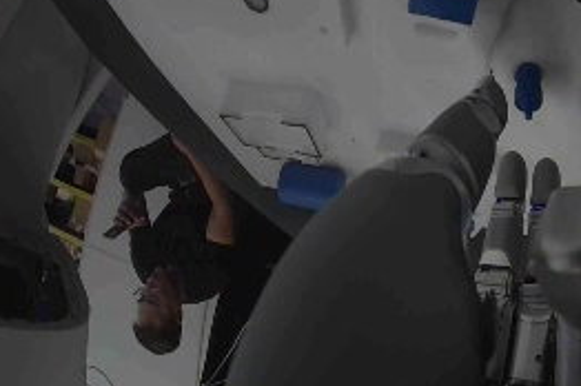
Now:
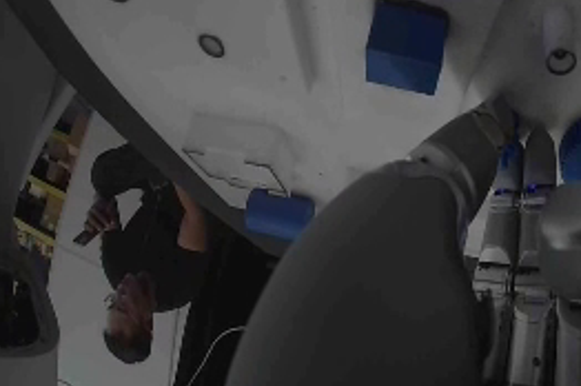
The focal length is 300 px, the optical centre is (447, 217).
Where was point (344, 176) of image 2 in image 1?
[375, 143]
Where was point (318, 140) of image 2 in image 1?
[353, 100]
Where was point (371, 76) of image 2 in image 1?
[414, 9]
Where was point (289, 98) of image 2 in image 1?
[327, 55]
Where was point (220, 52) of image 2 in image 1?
[264, 6]
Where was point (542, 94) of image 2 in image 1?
[570, 31]
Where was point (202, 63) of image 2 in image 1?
[245, 20]
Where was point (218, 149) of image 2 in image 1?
[255, 112]
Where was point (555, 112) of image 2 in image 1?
out of view
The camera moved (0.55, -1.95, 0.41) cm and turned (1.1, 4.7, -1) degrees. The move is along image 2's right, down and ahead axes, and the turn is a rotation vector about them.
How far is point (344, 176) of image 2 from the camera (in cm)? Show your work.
In image 1: (375, 143)
Lens distortion: too large to triangulate
Depth ≈ 21.0 cm
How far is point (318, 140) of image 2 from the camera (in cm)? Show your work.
In image 1: (353, 100)
Lens distortion: too large to triangulate
Depth ≈ 17.1 cm
